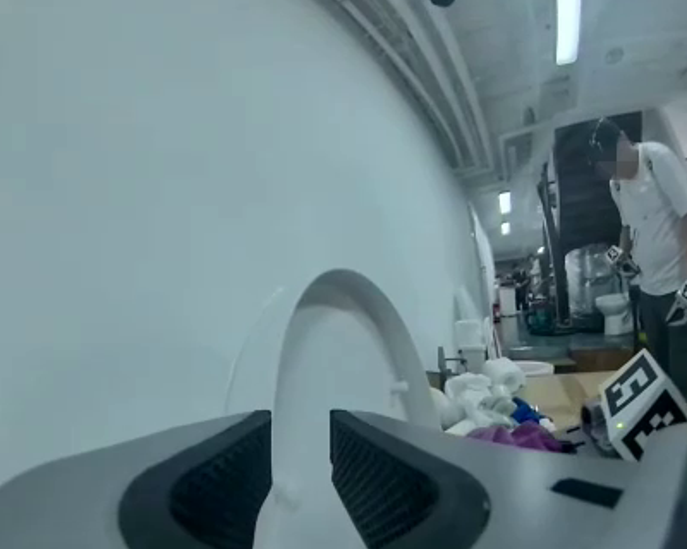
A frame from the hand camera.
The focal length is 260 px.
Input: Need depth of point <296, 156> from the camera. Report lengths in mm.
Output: Maybe 624 millimeters.
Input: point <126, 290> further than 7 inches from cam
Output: Yes
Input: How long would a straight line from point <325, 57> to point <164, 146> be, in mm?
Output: Close to 874 millimeters.
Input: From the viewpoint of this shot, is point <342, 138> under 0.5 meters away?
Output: No
